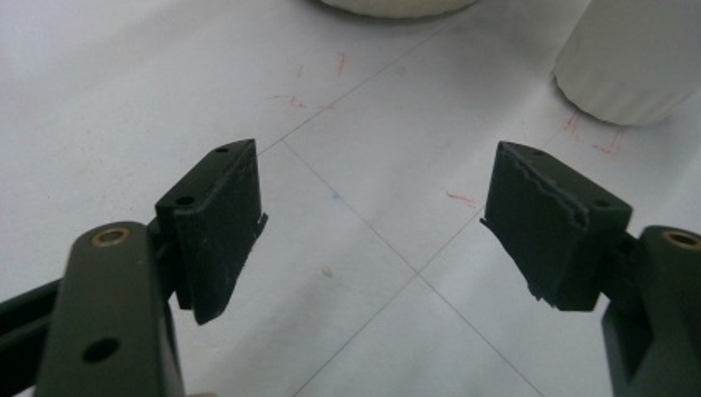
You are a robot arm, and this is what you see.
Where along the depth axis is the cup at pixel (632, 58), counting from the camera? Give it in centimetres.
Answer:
approx. 15.2 centimeters
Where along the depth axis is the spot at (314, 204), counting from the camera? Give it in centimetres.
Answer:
approx. 16.4 centimeters
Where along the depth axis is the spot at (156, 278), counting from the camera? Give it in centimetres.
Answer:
approx. 6.4 centimeters
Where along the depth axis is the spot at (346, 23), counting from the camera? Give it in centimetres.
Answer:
approx. 22.2 centimeters
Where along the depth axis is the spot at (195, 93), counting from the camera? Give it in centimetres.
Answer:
approx. 19.5 centimeters
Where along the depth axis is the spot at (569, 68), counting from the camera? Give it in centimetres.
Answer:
approx. 18.0 centimeters
